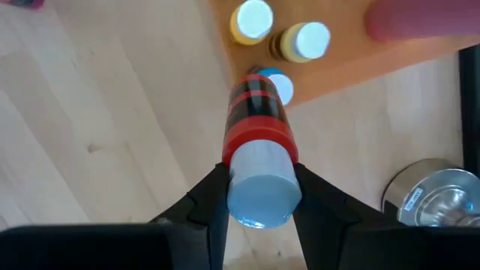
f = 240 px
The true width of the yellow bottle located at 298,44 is 3.1 centimetres.
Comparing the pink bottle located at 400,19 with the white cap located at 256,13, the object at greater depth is the pink bottle.
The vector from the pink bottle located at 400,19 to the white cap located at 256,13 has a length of 15.4 centimetres.
